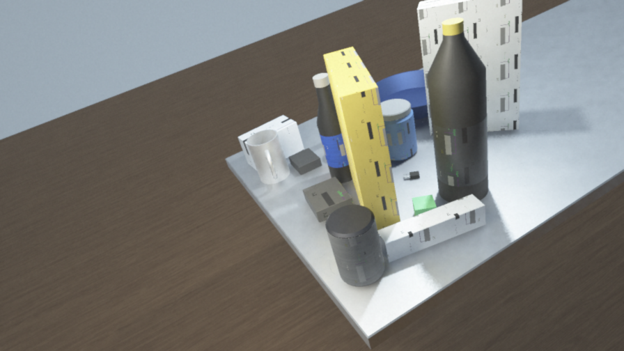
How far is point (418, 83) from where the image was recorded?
1185 millimetres

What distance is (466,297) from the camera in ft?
4.77

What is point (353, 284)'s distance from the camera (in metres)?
0.64

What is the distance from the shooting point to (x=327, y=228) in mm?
611

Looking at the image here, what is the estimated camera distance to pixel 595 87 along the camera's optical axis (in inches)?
37.80

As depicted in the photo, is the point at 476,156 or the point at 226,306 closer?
the point at 476,156

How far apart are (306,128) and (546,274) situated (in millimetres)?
1004

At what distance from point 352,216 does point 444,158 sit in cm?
21.1

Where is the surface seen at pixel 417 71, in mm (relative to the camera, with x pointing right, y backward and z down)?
(300, -1184, -296)

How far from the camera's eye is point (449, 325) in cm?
137.9

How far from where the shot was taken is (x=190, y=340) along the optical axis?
1.59 meters

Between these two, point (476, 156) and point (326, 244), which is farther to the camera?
point (326, 244)

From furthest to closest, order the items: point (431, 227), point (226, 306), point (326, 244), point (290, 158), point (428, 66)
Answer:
1. point (226, 306)
2. point (290, 158)
3. point (428, 66)
4. point (326, 244)
5. point (431, 227)

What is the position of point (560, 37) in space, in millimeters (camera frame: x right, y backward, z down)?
(742, -1238, -410)

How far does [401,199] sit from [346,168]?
0.14 m

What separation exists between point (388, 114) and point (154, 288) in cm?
150.0

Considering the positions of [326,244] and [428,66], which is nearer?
[326,244]

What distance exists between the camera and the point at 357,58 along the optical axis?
2.232ft

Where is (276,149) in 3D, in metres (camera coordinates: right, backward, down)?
(-0.078, -0.923, -0.058)

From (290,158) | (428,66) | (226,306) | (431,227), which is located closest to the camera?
(431,227)

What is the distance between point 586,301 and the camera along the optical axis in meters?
1.33

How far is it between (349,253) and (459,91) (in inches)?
11.56

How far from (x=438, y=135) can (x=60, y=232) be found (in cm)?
255.6
